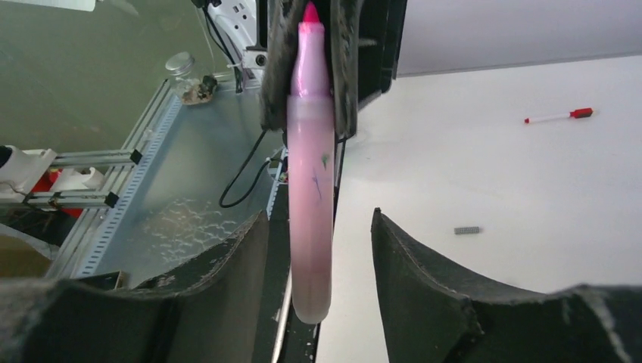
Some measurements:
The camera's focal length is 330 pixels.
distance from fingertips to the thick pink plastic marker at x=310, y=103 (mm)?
roughly 70 millimeters
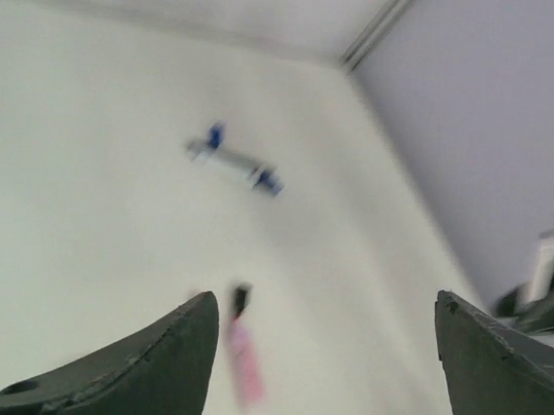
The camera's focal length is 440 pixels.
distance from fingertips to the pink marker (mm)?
roughly 315 millimeters
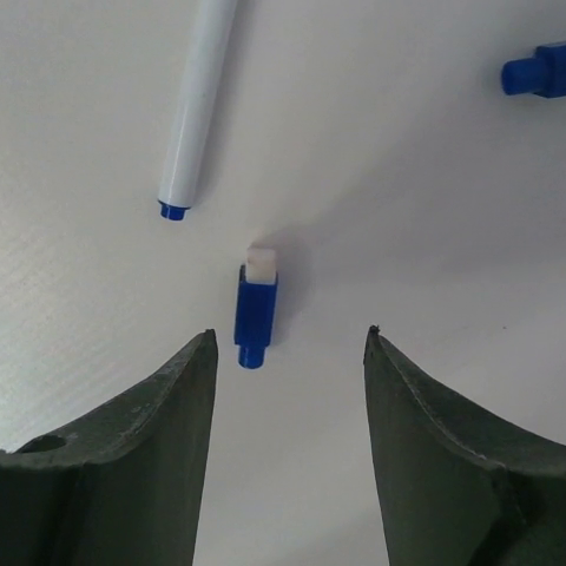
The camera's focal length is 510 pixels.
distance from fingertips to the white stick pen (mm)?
roughly 54 millimeters
